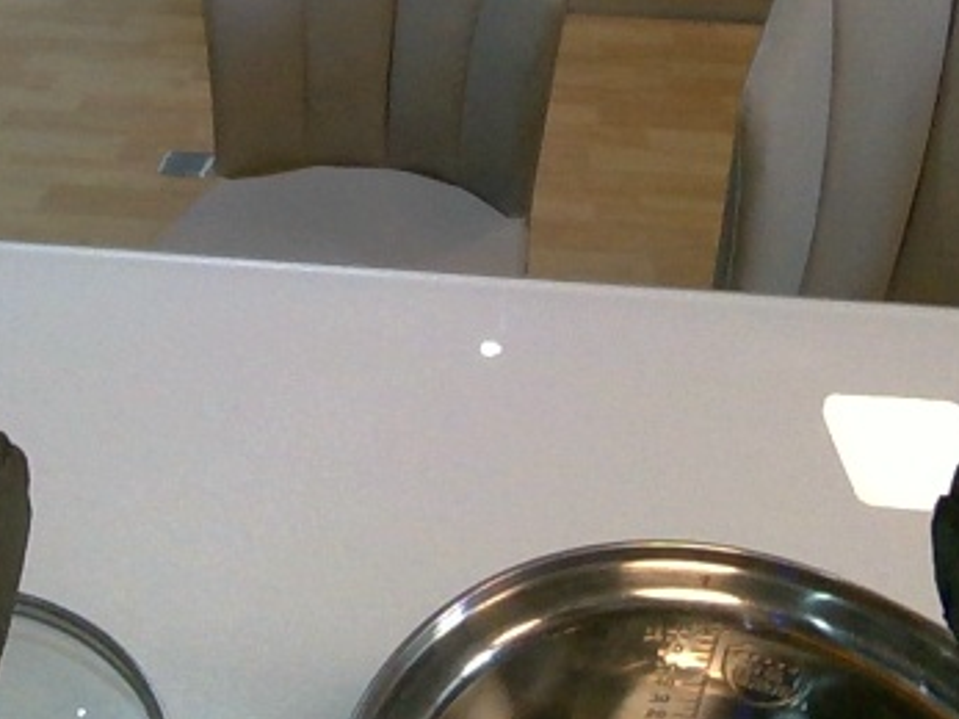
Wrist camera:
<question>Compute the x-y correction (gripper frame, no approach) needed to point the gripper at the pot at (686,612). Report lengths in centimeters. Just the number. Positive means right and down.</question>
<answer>9.5, 22.0</answer>
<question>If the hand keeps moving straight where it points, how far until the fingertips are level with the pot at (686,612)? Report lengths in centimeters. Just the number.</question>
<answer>18.1</answer>
